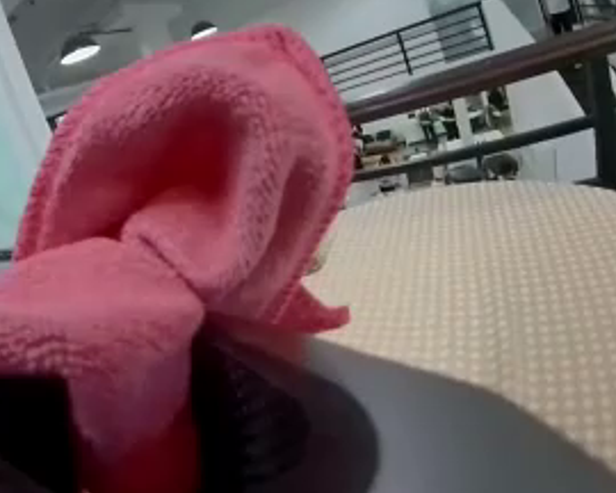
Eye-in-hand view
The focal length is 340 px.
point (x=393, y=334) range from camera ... 64 cm
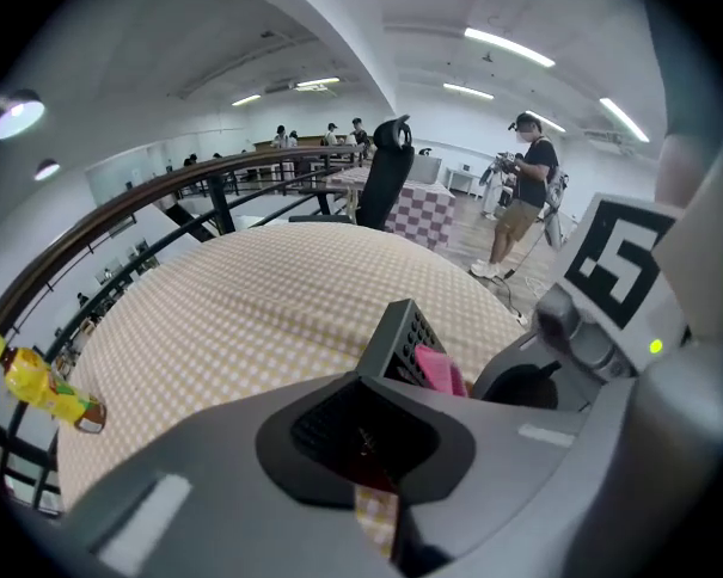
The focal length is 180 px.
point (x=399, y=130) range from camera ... 74 cm
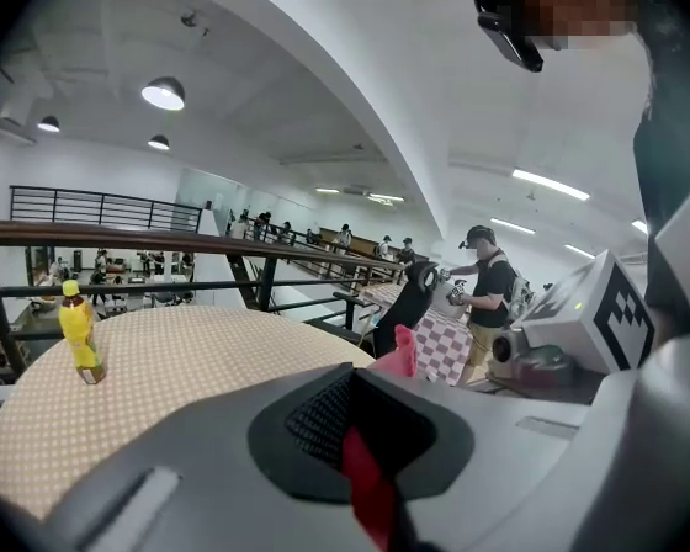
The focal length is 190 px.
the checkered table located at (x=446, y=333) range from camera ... 140 cm
